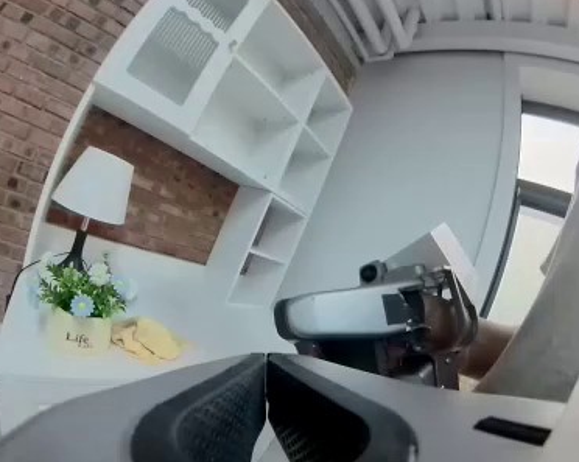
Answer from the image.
Under 20 inches from the camera, point 266,322? True or false?

false

How far into the scene is the pot near 78,336, counting from the camera? Roughly is fine.

I'd say 11 inches.

Can you tell if point 162,100 is closer to the camera than point 95,273? True or false?

false

Depth of point 81,262 minus depth of point 134,338? Roughly is fine.

6 inches, approximately.

Estimate the true distance between point 302,117 and the pot near 78,336. Roughly is fine.

The distance is about 42 inches.

